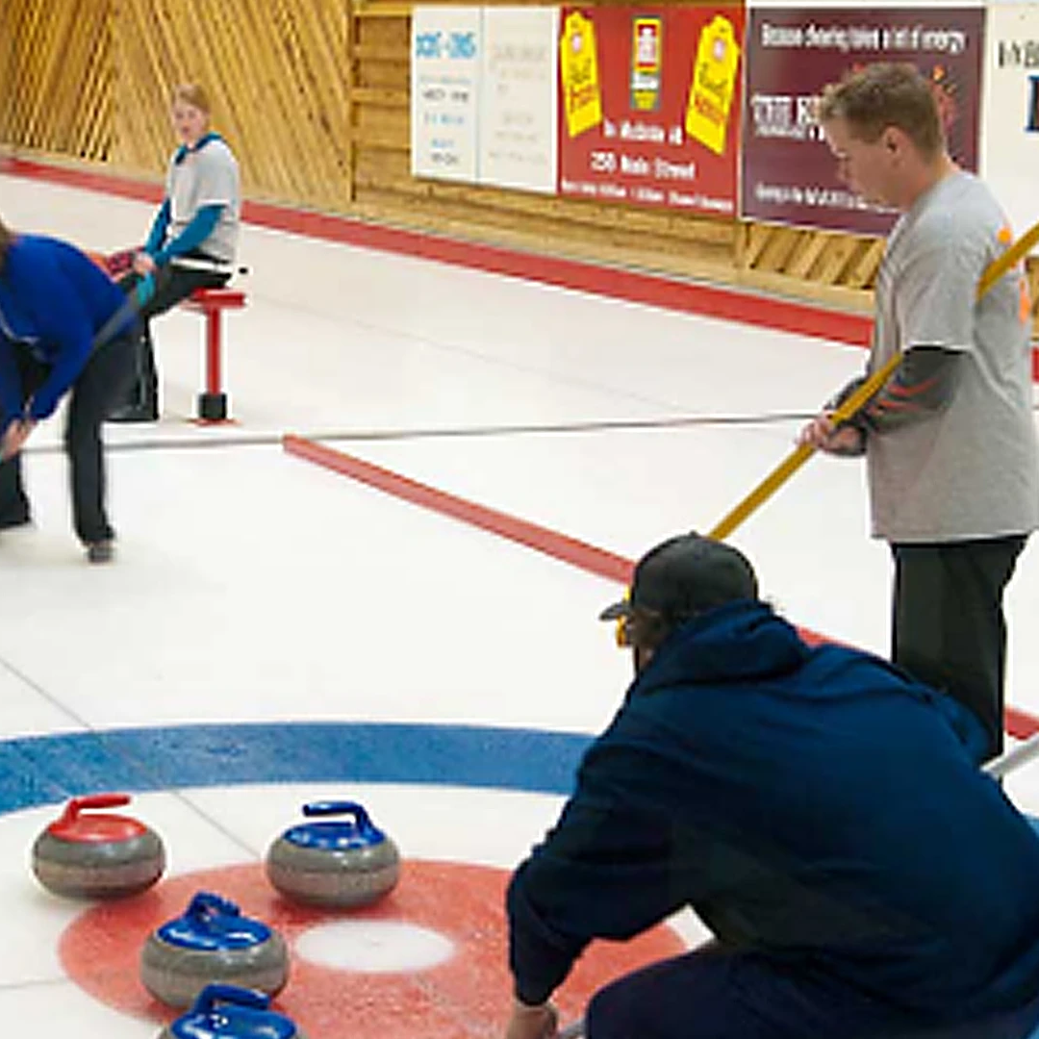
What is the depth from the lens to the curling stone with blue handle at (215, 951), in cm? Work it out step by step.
Edges: (140, 960), (290, 960)
True size across the line of sight ≈ 25.8 cm
Size in pixels = 290 − 140 = 150 px
Focal length ≈ 2540 px
Depth = focal length × true size ÷ size in pixels = 2540 × 25.8 ÷ 150 = 436.9 cm
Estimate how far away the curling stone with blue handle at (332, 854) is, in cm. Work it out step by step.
Edges: (265, 857), (401, 857)
True size across the line of sight ≈ 26.4 cm
Size in pixels = 401 − 265 = 136 px
Depth = focal length × true size ÷ size in pixels = 2540 × 26.4 ÷ 136 = 493.1 cm
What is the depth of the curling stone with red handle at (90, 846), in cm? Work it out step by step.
Edges: (30, 852), (166, 852)
True size across the line of sight ≈ 26.6 cm
Size in pixels = 166 − 30 = 136 px
Depth = focal length × true size ÷ size in pixels = 2540 × 26.6 ÷ 136 = 496.8 cm
